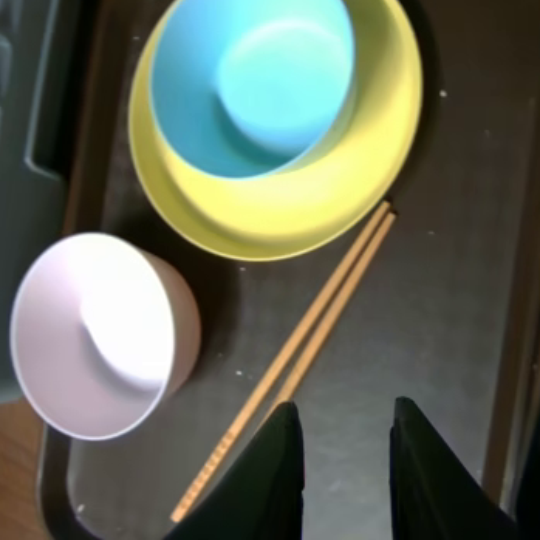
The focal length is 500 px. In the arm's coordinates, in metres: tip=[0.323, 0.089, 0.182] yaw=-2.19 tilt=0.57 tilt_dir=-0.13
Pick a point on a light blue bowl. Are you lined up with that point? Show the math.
Light blue bowl: pixel (252, 65)
Where the gripper would land: (438, 347)
Offset right in the picture: about -0.110 m
Offset up in the picture: about 0.171 m
Picture right, in the arm's axes = (cos(yaw), sin(yaw)) = (cos(-2.19), sin(-2.19)) = (-0.580, -0.814)
Picture up, in the arm's axes = (-sin(yaw), cos(yaw)) = (0.814, -0.580)
Move = offset right * picture right + offset up * picture up = -0.110 * (-0.580, -0.814) + 0.171 * (0.814, -0.580) = (0.203, -0.010) m
Goal = tip + move = (0.323, 0.089) + (0.203, -0.010) = (0.526, 0.079) m
Distance to move = sqrt(0.203^2 + (-0.010)^2) = 0.203 m
Lined up (within 0.02 m)? 0.203 >= 0.02, so no
